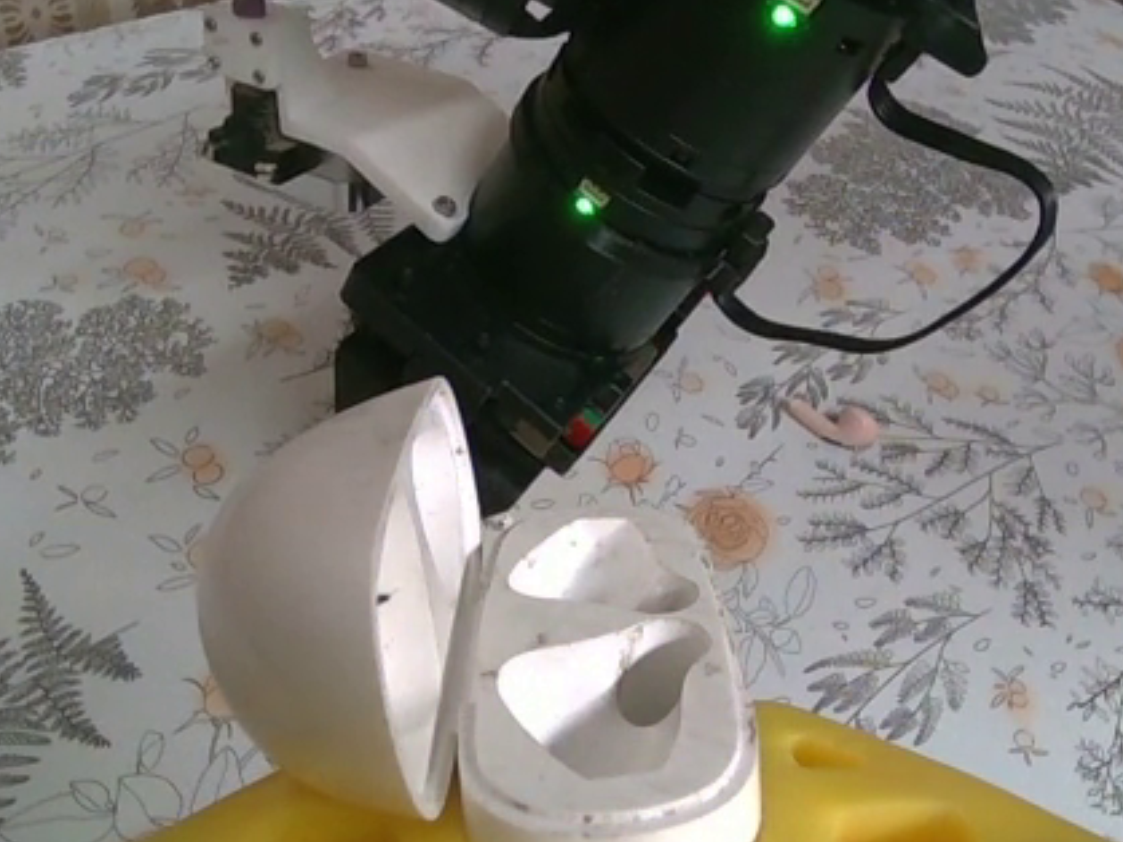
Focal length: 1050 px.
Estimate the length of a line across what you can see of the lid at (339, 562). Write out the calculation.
True span ≈ 2.8 cm
Endpoints: (317, 790), (355, 408)
Apparent span = √((355 - 317)² + (790 - 408)²) = 384 px
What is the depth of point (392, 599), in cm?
6.4
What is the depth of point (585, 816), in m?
0.061
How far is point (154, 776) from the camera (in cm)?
25.6
